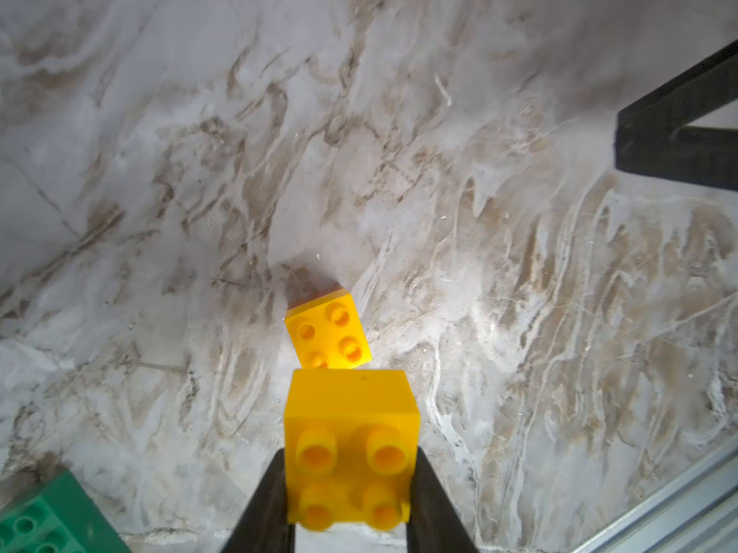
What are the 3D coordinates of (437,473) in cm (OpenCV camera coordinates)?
(4.5, 12.0, 20.2)

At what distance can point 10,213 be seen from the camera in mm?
139

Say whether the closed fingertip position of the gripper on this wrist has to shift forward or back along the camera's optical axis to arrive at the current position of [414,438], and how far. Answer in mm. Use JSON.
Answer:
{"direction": "back", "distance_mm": 20}

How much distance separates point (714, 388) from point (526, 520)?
169 mm

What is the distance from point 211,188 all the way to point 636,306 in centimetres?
27.7

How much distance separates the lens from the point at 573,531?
23.1cm

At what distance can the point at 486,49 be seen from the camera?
183 mm

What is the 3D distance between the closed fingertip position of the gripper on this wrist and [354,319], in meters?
0.059

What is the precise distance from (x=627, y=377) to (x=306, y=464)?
25.2 centimetres

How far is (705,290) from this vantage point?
0.765 feet

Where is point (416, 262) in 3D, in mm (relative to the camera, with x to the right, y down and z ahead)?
(27, -7, 185)

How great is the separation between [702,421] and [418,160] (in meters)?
0.284

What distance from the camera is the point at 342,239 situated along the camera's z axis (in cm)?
17.5

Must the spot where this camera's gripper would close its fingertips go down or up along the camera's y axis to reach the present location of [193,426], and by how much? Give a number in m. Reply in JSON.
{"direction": "down", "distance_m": 0.026}

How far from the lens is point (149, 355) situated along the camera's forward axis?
0.158 meters

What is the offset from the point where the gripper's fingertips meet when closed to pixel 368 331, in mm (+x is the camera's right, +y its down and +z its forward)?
(5, -23, 90)

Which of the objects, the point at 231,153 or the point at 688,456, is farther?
the point at 688,456

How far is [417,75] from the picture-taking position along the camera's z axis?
0.576 feet

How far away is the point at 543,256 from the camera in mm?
203

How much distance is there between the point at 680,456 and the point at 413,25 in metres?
0.338

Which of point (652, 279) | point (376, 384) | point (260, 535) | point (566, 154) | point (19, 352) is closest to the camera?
point (260, 535)

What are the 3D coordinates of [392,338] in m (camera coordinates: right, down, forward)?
(0.013, 0.036, 0.187)

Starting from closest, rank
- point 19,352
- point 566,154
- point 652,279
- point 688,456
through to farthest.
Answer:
1. point 19,352
2. point 566,154
3. point 652,279
4. point 688,456

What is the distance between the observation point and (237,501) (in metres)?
0.175

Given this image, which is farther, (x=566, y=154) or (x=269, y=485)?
(x=566, y=154)

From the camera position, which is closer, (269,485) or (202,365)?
(269,485)

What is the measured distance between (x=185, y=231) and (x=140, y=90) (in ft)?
0.214
